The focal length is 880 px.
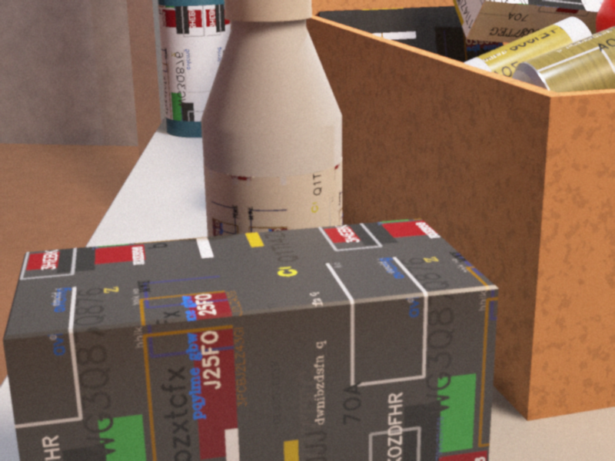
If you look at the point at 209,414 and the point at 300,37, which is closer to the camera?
the point at 209,414

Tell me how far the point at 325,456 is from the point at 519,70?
391 mm

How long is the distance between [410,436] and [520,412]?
0.095 m

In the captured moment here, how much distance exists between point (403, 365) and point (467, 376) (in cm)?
2.0

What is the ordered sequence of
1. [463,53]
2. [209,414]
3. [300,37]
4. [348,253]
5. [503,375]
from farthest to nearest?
[463,53]
[503,375]
[300,37]
[348,253]
[209,414]

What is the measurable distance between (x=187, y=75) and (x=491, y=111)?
0.478 meters

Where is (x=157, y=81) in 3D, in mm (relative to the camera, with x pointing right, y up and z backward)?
(-412, 410, -2412)

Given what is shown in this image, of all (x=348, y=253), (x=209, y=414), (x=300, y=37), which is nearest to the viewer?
(x=209, y=414)

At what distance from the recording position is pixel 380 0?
34.24 inches

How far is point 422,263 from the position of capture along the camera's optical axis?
0.840 ft

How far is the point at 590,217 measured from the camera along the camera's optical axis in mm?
303

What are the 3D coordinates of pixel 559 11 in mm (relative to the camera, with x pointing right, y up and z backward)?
(200, 175, -700)

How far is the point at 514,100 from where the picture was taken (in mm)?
309

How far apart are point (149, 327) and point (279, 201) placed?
0.091 meters

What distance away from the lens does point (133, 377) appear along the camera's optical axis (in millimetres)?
225

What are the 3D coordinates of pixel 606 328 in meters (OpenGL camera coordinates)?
(0.109, -0.036, -0.320)

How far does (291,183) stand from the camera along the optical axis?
11.77 inches

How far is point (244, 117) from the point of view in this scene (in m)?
0.294

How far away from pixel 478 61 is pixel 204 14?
0.811 feet

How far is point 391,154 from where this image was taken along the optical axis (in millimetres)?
438

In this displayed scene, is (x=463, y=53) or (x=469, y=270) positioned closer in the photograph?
(x=469, y=270)

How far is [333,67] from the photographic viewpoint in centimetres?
52.2

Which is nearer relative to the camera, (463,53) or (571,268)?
(571,268)
